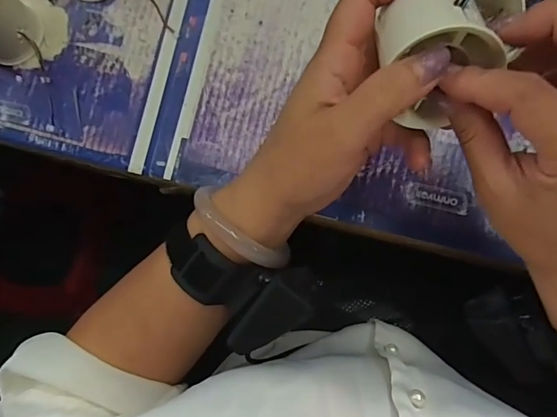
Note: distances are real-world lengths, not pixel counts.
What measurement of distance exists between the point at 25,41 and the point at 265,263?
299 mm

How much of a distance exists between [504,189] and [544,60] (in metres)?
0.062

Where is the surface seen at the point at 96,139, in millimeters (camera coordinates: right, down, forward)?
(-156, -57, 386)

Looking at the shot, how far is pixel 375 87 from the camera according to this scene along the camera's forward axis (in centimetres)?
20.4

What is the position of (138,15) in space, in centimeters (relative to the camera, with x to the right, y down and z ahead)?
(-12.1, -16.5, 39.9)

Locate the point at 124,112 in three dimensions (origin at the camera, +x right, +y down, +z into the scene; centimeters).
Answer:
(-13.1, -8.0, 38.5)

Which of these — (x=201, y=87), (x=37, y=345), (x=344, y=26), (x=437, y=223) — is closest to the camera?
(x=344, y=26)

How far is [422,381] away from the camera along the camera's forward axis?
0.811 feet

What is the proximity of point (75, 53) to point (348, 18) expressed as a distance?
0.277 m

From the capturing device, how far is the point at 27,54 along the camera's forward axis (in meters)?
0.393

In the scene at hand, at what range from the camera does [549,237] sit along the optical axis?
0.212m

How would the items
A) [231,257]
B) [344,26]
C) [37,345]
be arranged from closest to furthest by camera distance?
[344,26], [231,257], [37,345]

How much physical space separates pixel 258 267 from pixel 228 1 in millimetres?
248

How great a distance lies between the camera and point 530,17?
0.193 metres

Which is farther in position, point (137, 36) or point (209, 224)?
point (137, 36)

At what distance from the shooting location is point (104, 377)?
295 millimetres

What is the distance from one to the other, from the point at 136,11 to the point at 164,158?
0.434 ft

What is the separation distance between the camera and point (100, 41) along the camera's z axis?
0.399m

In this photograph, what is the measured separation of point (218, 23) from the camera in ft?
1.274

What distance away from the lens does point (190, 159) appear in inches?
14.84

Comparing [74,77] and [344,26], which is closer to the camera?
[344,26]

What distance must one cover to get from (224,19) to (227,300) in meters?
0.245
